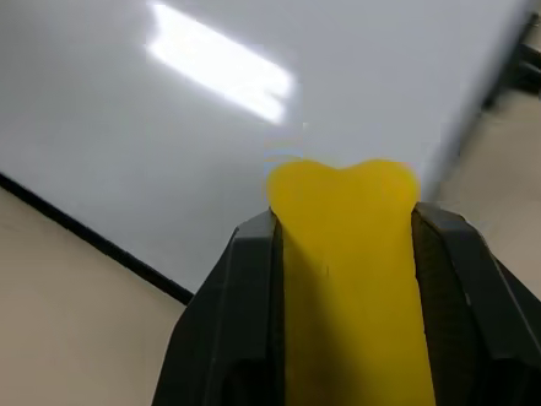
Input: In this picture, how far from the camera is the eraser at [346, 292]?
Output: 88 millimetres
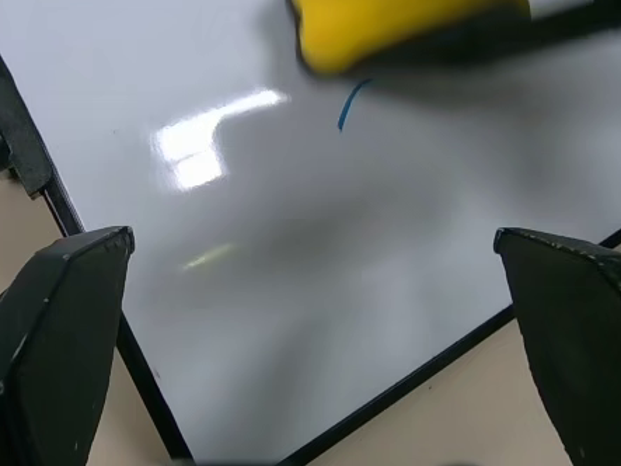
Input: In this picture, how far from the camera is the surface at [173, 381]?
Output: 146 millimetres
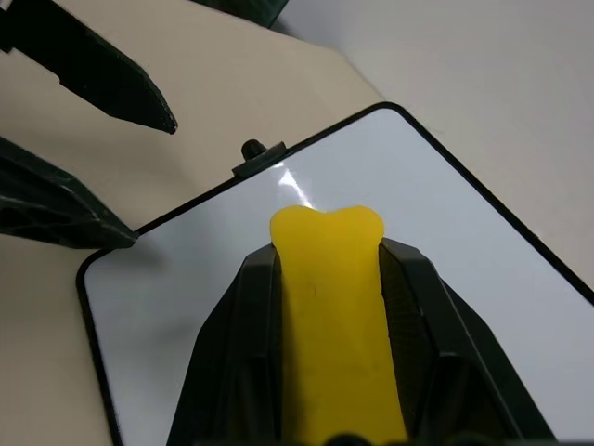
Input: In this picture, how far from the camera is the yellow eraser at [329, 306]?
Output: 88 millimetres
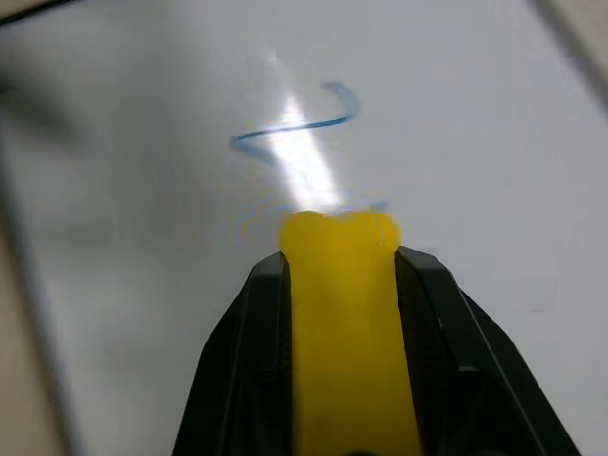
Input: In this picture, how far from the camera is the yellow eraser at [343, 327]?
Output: 84 millimetres
